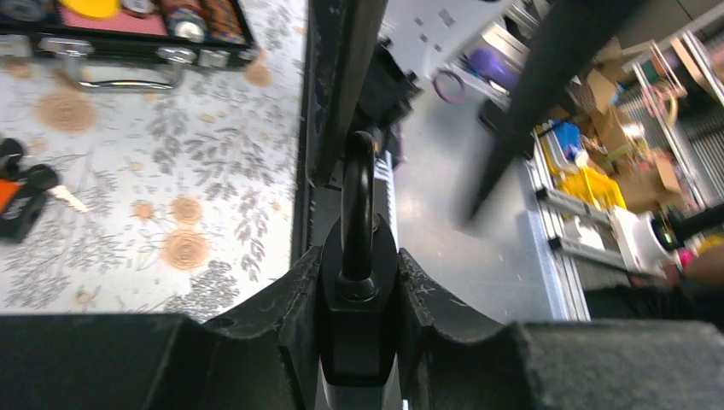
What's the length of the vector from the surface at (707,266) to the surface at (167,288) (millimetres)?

1110 mm

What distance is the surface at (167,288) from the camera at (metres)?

0.337 m

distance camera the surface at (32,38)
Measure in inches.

12.8 in

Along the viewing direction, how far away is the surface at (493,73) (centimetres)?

83.5 cm

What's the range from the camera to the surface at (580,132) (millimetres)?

3162 mm

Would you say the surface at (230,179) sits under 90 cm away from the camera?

yes

